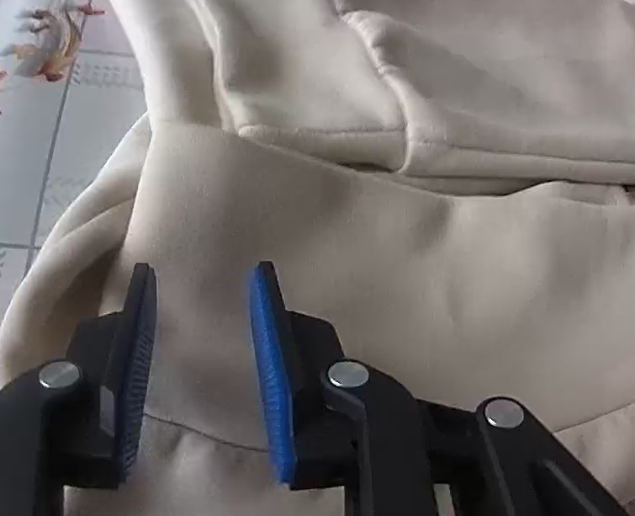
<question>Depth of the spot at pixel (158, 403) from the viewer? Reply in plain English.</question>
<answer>Estimated at 4.8 in.</answer>
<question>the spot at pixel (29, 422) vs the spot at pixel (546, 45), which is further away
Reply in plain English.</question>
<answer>The spot at pixel (546, 45) is deeper.</answer>
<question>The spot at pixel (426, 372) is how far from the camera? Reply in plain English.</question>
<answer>I'd say 5.8 in.</answer>
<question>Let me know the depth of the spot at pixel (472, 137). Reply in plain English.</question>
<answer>7.3 in, roughly.</answer>
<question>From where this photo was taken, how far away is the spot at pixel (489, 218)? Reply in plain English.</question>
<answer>About 6.9 in.</answer>
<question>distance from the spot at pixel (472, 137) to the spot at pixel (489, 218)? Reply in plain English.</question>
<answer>The distance is about 1.3 in.</answer>
